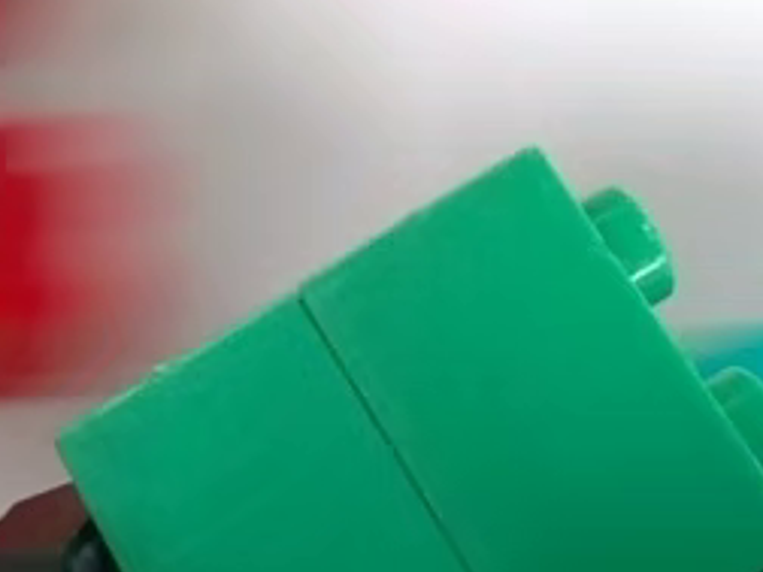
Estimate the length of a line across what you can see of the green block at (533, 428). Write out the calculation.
Actual size ≈ 2.0 cm
Edge pixels: (425, 495), (673, 343)
Size in pixels = √((673 - 425)² + (495 - 343)²) = 291 px
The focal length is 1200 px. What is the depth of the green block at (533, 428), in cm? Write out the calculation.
Depth = focal length · actual size / size in pixels = 1200 · 2.0 / 291 = 8.2 cm
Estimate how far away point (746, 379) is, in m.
0.085
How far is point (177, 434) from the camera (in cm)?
8.3
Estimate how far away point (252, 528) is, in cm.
8.1
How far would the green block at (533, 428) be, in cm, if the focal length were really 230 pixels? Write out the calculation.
Depth = focal length · actual size / size in pixels = 230 · 2.0 / 291 = 1.6 cm
